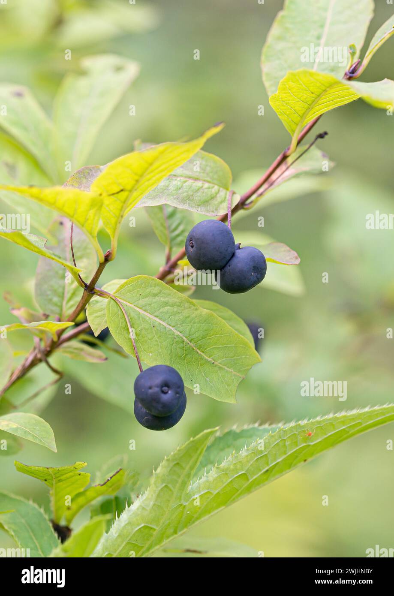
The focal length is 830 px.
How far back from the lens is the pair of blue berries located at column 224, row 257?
171 millimetres

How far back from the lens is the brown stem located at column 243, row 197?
190 millimetres

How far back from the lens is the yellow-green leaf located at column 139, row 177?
151 millimetres

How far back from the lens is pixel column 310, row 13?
197 millimetres

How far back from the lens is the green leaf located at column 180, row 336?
170 millimetres

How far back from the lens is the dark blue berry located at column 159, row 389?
163 millimetres

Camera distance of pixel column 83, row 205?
153 millimetres

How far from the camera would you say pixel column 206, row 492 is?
172 millimetres

